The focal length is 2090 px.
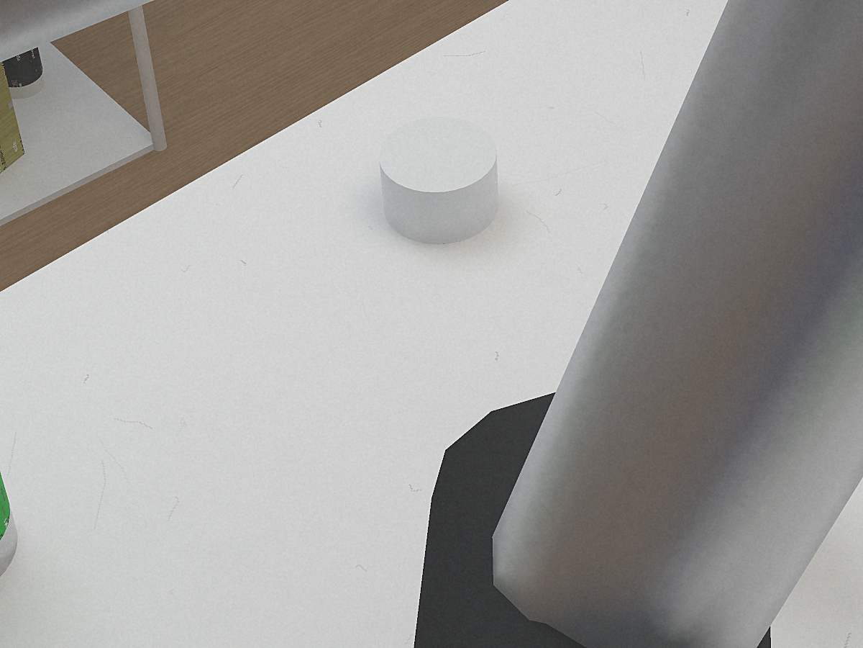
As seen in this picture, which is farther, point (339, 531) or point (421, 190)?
point (421, 190)

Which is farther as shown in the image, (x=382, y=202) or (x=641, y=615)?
(x=382, y=202)

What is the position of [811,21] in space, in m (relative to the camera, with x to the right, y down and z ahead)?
(0.071, -0.056, 0.390)

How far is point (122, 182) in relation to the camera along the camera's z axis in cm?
203.4

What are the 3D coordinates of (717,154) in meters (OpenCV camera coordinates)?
(0.058, -0.034, 0.422)

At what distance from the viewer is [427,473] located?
2.528ft

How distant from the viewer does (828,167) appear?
0.402 meters

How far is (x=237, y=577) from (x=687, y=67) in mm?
338

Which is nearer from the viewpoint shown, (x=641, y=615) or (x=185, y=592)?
(x=641, y=615)

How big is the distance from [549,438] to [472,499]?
65mm

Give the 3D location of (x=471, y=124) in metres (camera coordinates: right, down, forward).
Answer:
(0.017, -0.083, 0.870)

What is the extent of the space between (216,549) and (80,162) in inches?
53.01

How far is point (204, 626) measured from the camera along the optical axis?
725 millimetres

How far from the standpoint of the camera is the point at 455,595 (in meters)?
0.546

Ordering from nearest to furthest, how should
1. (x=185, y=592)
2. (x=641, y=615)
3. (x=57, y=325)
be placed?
1. (x=641, y=615)
2. (x=185, y=592)
3. (x=57, y=325)

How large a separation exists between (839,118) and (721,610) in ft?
0.488

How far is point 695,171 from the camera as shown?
430 millimetres

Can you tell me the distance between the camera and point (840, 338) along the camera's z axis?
16.85 inches

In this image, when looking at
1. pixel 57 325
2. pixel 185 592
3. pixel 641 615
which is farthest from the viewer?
pixel 57 325

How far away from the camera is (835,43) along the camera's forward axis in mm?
388

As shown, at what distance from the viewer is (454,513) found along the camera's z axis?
57.1cm

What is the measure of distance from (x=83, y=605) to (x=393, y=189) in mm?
220

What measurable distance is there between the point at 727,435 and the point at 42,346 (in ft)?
1.424
